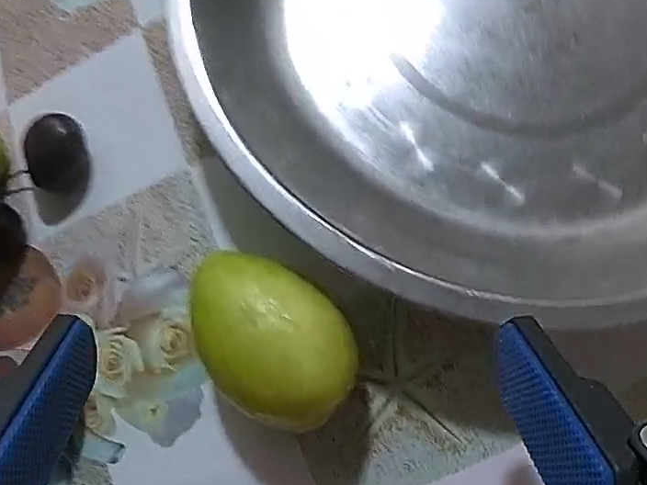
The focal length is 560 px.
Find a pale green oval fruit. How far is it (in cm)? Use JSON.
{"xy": [275, 344], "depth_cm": 13.4}
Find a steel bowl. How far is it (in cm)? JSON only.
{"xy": [500, 21], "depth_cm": 17.8}
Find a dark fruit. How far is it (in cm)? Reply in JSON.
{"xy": [55, 150], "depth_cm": 18.1}
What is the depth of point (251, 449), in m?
0.158
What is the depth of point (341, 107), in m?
0.179
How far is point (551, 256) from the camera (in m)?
0.148
